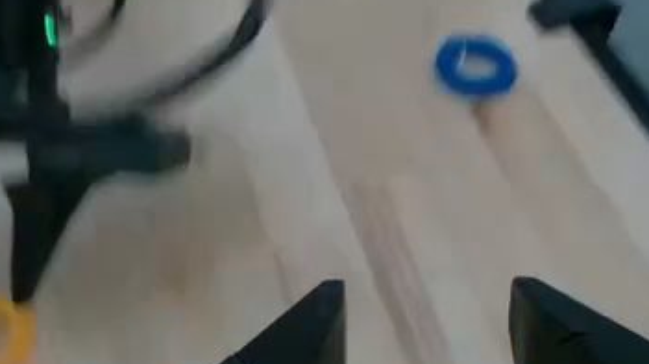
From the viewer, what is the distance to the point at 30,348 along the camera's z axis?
0.321 metres

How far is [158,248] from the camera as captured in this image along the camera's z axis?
344 mm

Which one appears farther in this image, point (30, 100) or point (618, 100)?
point (618, 100)

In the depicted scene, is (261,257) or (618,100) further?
(618,100)

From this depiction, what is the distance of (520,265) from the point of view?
0.315 metres

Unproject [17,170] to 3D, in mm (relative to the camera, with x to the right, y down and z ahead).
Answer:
(-189, -7, 383)

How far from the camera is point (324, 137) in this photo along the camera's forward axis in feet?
1.223

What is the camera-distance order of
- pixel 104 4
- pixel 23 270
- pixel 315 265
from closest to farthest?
pixel 23 270
pixel 315 265
pixel 104 4

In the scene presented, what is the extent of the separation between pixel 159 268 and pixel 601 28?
0.325 meters

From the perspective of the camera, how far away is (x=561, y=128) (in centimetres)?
35.8

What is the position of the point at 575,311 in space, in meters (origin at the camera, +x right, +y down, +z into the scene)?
(0.038, 0.019, 0.086)

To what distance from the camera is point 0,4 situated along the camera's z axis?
0.842 feet

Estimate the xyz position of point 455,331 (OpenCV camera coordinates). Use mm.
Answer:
(67, 77, 301)

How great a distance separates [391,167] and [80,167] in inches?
6.72

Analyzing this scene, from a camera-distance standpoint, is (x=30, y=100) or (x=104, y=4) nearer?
(x=30, y=100)

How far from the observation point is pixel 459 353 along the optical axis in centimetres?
29.4

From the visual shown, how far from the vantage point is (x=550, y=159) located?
348 mm

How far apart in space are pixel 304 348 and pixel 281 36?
1.202 feet

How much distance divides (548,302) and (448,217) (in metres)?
0.248

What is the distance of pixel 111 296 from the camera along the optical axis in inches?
13.06

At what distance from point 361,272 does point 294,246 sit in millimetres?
41

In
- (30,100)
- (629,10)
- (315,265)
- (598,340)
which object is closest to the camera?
(598,340)

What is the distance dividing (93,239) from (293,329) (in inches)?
11.73
